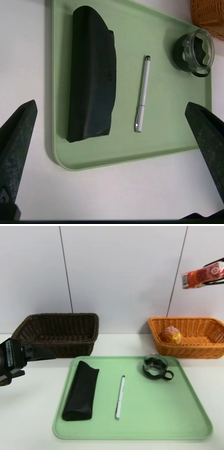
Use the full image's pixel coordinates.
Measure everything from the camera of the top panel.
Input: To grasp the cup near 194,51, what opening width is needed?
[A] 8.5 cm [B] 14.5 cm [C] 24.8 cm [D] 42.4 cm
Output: A
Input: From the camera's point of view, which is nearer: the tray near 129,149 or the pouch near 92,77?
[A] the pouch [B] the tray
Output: A
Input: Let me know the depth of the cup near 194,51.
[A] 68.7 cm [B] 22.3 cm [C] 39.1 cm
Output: C
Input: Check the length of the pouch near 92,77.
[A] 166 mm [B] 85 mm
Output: A
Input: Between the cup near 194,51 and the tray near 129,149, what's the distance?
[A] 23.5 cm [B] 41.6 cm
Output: A
